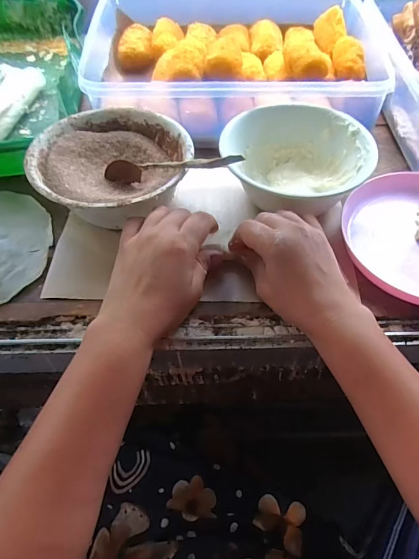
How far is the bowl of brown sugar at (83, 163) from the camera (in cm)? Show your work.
Opposite edges: (24, 157), (194, 157)
Real span ≈ 17.3 cm
Span in pixels = 194 - 24 = 170 px
Focal length ≈ 390 px
Depth = focal length · real span / span in pixels = 390 · 17.3 / 170 = 39.7 cm
